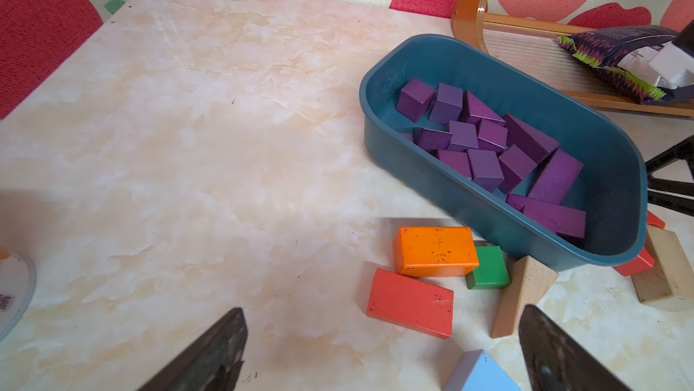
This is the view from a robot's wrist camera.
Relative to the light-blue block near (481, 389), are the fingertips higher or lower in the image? higher
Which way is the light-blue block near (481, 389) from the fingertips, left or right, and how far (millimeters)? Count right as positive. +60
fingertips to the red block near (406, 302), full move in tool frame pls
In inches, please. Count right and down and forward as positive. [+0.8, +3.1, +2.7]
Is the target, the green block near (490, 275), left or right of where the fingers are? right
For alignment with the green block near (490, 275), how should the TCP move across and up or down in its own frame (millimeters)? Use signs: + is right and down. [+87, +80]
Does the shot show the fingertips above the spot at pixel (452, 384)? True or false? true
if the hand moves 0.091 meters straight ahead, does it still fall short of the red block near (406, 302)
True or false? false
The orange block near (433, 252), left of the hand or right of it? right
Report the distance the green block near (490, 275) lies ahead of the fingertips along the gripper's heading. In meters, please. 0.090
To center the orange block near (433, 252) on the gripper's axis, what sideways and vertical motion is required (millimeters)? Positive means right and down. [+41, +58]
